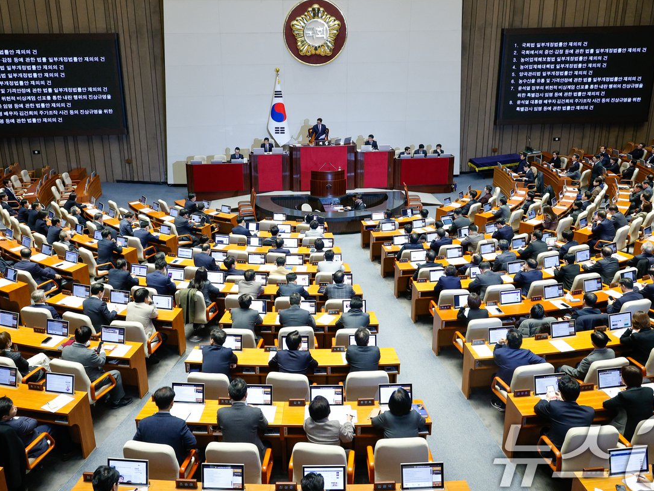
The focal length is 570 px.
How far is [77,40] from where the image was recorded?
686 inches

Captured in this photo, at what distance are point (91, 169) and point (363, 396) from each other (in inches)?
645

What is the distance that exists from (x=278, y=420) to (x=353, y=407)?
0.76 metres

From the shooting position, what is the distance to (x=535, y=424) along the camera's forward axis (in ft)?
18.5

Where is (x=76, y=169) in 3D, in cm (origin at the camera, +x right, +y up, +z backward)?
(-804, 243, -1802)

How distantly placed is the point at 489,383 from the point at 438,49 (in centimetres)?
1451

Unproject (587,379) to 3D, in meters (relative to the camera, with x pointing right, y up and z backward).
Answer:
(2.74, -1.41, -6.08)

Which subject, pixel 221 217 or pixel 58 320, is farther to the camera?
pixel 221 217

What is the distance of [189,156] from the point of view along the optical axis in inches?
747

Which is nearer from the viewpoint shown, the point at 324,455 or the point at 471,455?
the point at 324,455

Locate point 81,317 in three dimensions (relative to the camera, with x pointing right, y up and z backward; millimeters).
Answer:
(-3171, -925, -7261)

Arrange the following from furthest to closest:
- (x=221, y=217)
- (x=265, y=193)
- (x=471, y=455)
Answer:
(x=265, y=193) → (x=221, y=217) → (x=471, y=455)

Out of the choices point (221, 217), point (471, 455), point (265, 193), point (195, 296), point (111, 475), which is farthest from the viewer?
point (265, 193)

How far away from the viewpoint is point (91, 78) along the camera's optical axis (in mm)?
17781

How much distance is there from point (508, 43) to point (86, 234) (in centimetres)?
1458

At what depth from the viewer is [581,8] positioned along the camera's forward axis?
64.3ft

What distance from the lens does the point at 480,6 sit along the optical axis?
19.2 meters

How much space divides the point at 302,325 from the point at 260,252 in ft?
12.7

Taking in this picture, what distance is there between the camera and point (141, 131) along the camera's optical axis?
62.9 ft

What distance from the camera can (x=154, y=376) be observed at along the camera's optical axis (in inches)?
305

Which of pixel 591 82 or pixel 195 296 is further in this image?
pixel 591 82

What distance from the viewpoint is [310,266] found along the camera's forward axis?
33.6 feet

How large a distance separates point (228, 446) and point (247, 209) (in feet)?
37.7
